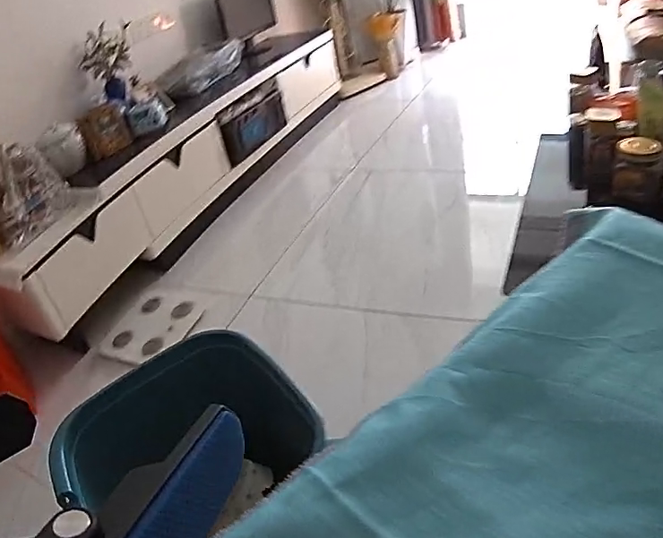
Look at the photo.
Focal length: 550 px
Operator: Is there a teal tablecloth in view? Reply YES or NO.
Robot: YES
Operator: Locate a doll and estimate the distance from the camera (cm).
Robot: can't see any doll
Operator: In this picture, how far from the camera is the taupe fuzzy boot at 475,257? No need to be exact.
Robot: not visible
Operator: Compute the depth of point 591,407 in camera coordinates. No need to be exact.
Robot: 25 centimetres
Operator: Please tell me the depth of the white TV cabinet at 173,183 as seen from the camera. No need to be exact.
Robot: 187 centimetres
